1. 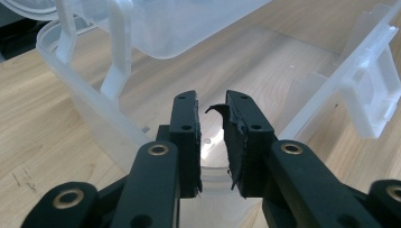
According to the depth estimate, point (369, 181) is twenty-one centimetres from the camera.
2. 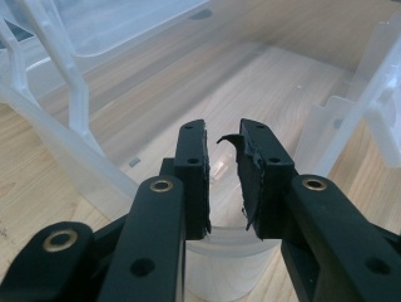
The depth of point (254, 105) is twenty-nine centimetres.
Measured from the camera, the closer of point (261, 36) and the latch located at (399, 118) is the latch located at (399, 118).
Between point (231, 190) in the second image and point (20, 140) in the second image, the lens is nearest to point (231, 190) in the second image.
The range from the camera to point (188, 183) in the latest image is eight centimetres.
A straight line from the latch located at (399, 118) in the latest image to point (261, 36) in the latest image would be twenty-six centimetres long.
